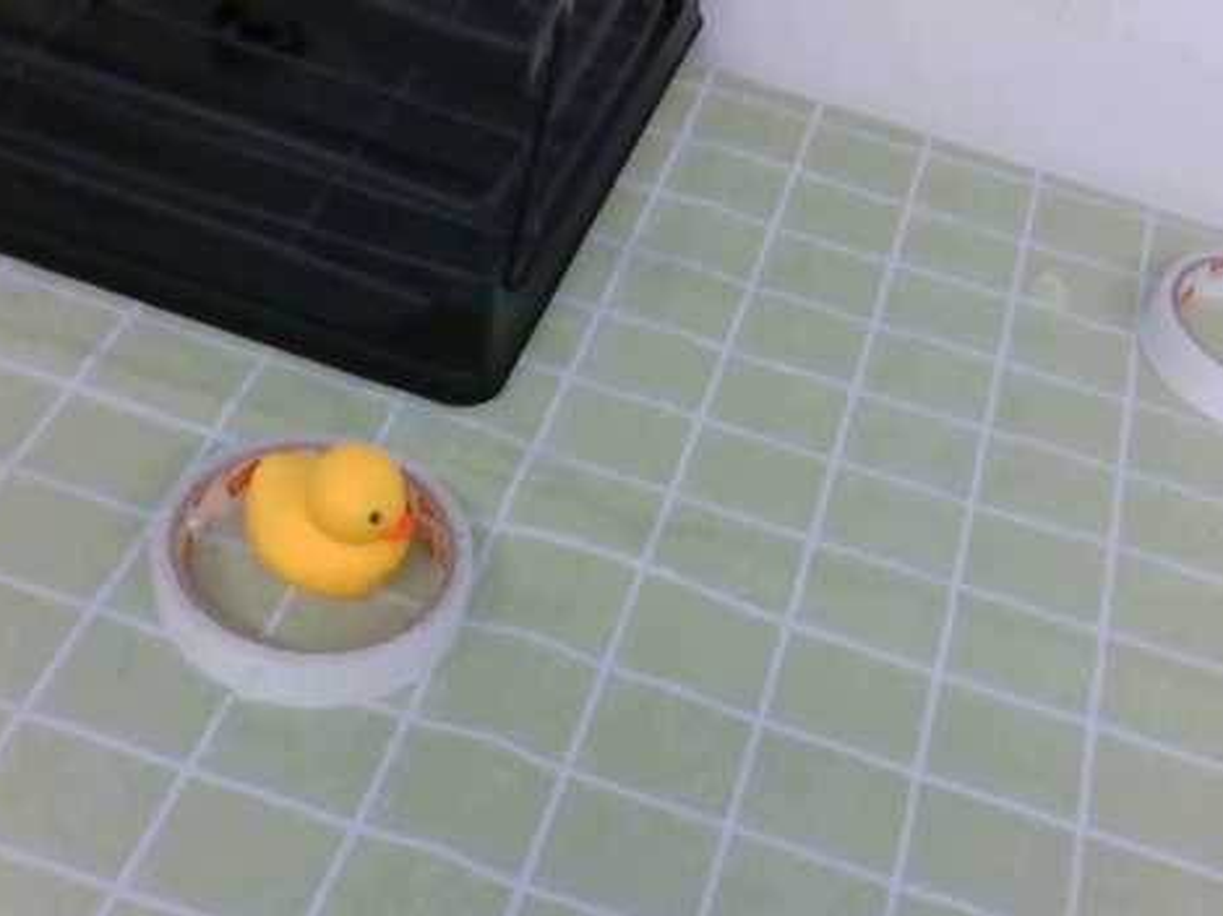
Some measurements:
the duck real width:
0.049 metres
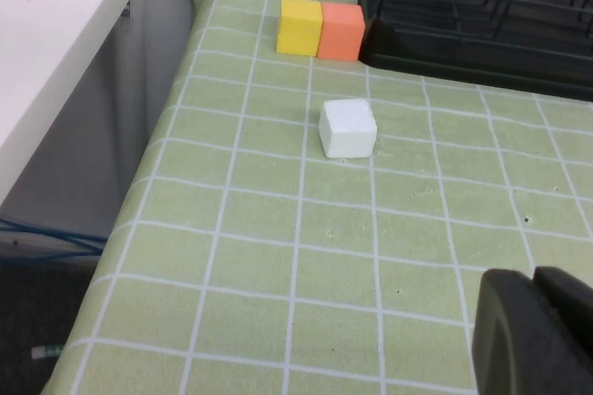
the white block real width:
0.041 metres
